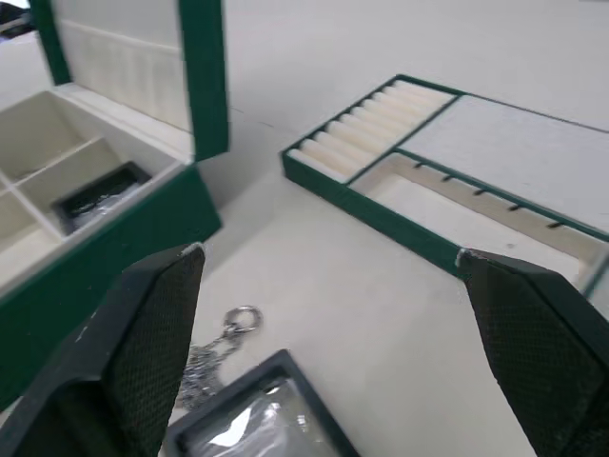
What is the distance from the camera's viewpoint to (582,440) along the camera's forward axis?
0.060 m

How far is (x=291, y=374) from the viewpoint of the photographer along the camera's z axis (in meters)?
0.174

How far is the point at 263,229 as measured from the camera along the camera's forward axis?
0.850 feet

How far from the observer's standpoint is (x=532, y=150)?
0.270 meters

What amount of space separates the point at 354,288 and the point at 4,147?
35.1cm

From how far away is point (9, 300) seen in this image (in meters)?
0.177

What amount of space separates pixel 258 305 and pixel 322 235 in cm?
6.4

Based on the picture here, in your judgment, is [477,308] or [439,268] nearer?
[477,308]

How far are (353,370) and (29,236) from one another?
0.267 meters

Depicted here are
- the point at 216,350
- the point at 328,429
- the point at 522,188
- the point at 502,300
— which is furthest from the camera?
the point at 522,188

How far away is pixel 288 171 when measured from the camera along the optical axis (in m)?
0.290

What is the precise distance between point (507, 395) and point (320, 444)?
106mm

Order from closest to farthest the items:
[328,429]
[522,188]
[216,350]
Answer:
[328,429] < [216,350] < [522,188]

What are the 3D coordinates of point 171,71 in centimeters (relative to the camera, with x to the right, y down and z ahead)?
(-9.7, -11.3, 26.5)

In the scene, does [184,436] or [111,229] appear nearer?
[184,436]

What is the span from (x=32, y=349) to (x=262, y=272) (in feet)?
0.424

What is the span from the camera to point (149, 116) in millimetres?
292

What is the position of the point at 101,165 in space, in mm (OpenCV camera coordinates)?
(-183, -57, 330)

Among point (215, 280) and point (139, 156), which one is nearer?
point (215, 280)

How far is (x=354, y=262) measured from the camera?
229mm

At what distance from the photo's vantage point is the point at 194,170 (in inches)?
9.04

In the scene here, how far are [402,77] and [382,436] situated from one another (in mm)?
321

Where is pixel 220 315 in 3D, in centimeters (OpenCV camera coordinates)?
(-4.9, 5.0, 21.5)
